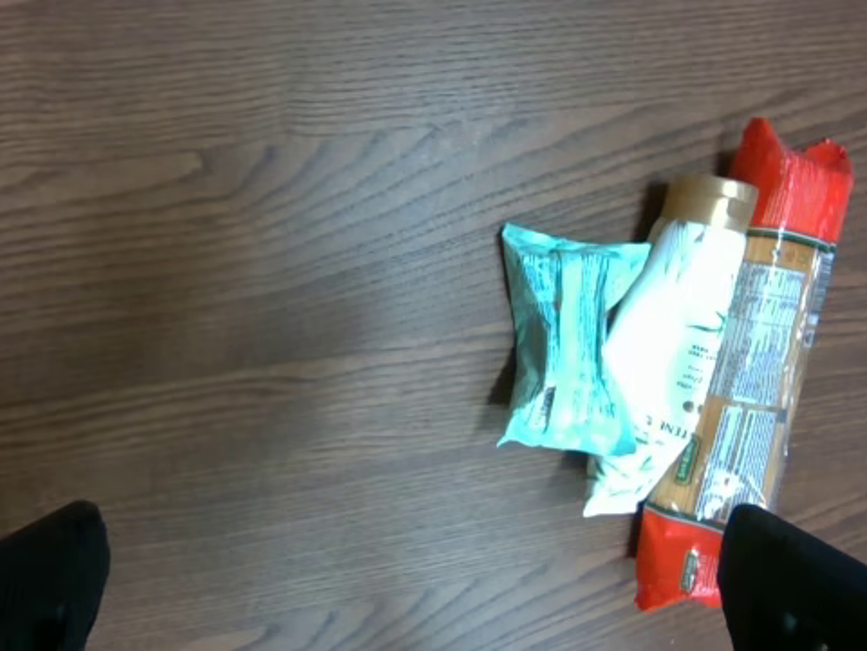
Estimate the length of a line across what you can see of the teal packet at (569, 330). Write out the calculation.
Actual size ≈ 12.0 cm
Edges: (560, 450), (576, 242)
Size in the image = √((576 - 560)² + (450 - 242)²) = 209 px
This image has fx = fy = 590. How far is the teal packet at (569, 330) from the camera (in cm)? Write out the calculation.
Depth = focal length × actual size / size in the image = 590 × 12.0 / 209 = 33.9 cm
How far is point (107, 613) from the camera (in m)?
0.35
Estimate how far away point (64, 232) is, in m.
0.31
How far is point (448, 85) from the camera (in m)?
0.34
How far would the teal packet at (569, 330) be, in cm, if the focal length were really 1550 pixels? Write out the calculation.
Depth = focal length × actual size / size in the image = 1550 × 12.0 / 209 = 89.0 cm
